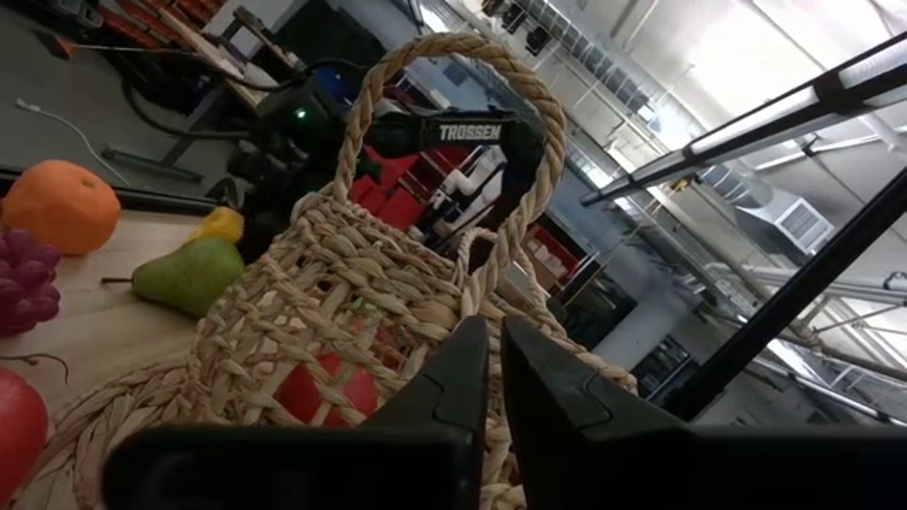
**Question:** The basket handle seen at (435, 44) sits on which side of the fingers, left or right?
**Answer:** Confirmed: left.

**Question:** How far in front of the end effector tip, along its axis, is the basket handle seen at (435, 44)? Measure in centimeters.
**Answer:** The basket handle seen at (435, 44): 15.4 cm.

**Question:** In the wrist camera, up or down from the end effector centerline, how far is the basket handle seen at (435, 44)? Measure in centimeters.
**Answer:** It's 7.8 cm up.

